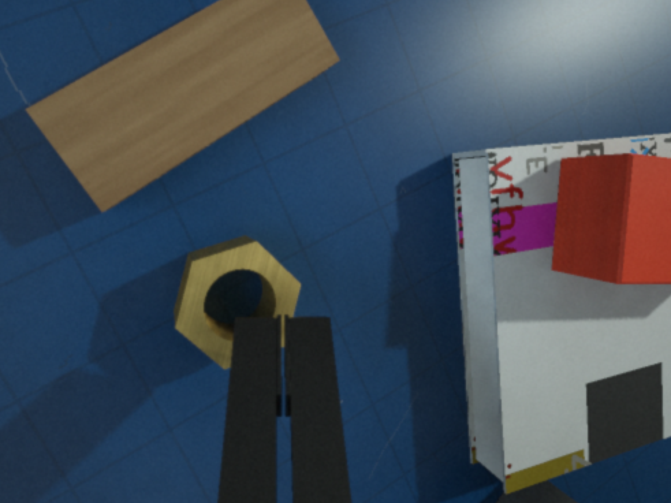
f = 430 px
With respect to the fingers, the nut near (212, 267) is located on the left.
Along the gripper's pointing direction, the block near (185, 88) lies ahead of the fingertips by 4 cm.
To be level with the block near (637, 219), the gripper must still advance 3 cm.
